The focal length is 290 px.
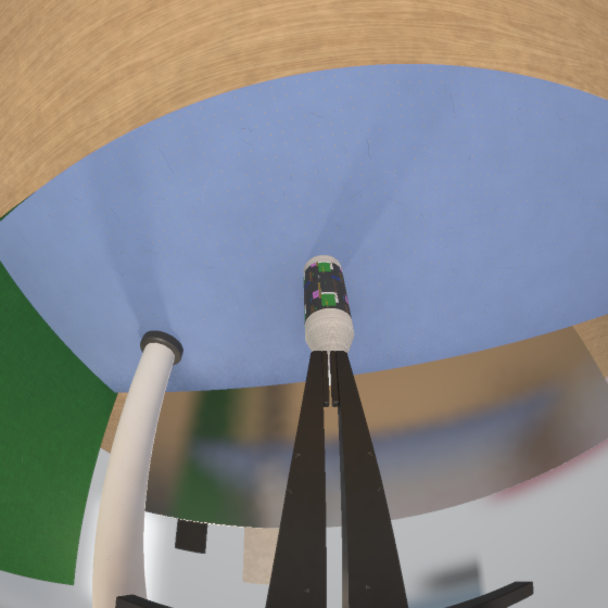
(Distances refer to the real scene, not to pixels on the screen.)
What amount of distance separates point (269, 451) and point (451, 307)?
595 mm

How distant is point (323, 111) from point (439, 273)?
0.294 metres

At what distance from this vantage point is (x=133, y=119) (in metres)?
0.852

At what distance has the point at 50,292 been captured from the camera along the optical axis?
42.6 cm

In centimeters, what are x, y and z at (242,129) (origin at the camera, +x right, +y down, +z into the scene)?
(-6.9, -19.5, 27.8)

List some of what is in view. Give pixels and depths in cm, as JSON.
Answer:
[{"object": "bottle", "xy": [326, 306], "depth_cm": 32.0}]

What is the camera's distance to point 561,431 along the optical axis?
53.0cm

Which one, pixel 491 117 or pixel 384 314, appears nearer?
pixel 491 117

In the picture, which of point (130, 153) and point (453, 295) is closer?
point (130, 153)

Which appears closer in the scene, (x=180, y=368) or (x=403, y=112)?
(x=403, y=112)

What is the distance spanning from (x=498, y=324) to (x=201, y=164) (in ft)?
1.987

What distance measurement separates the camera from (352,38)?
698mm

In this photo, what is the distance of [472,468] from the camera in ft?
1.843

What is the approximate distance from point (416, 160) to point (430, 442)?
66.9 centimetres

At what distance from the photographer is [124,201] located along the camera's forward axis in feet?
1.064

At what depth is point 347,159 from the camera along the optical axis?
0.305m

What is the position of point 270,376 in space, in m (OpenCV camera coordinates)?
(-0.071, 0.154, 0.600)

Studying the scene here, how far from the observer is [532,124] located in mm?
245
